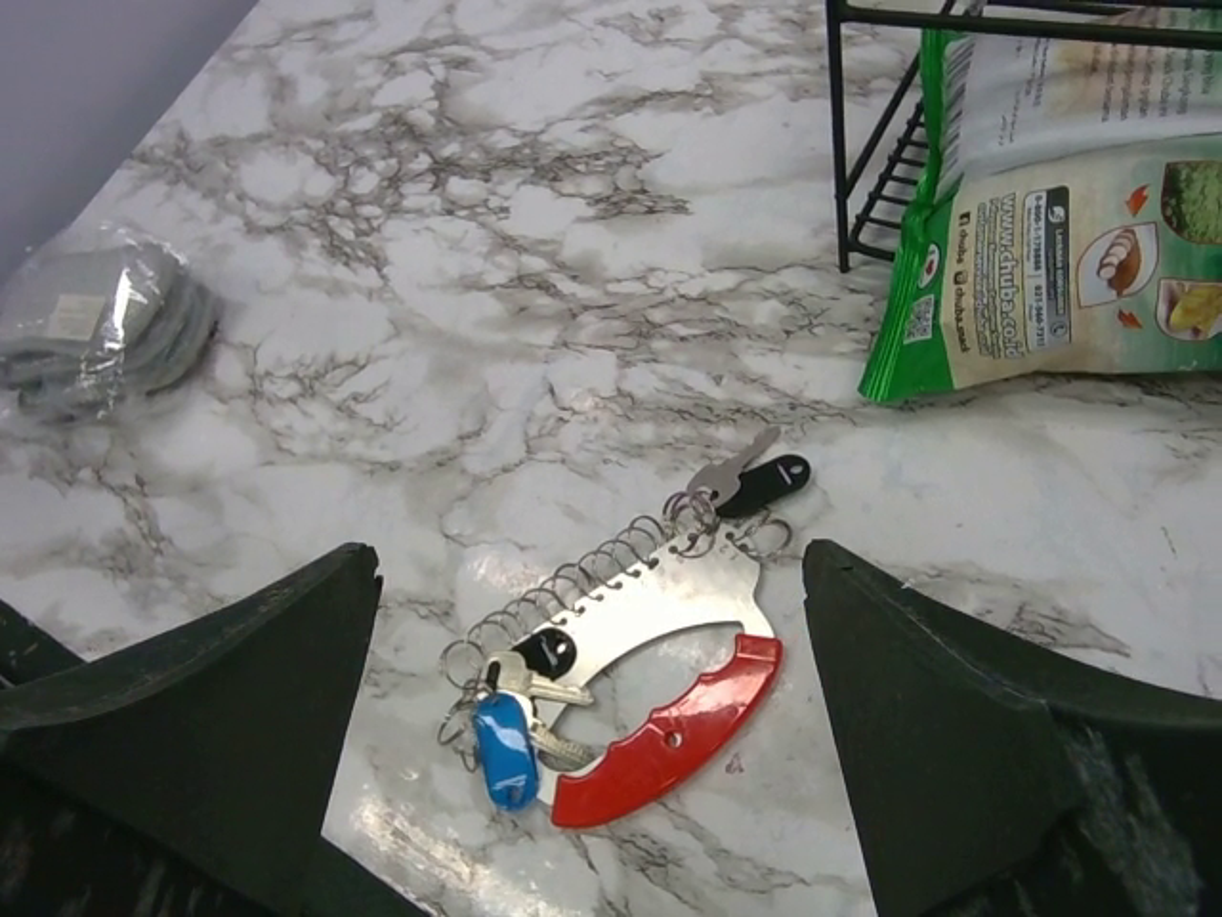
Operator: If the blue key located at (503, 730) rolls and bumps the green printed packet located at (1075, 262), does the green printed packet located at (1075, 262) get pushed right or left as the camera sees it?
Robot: right
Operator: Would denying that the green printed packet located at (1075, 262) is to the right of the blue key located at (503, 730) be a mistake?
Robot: yes
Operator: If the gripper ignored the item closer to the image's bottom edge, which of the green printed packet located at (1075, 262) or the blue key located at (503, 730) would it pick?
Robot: the green printed packet
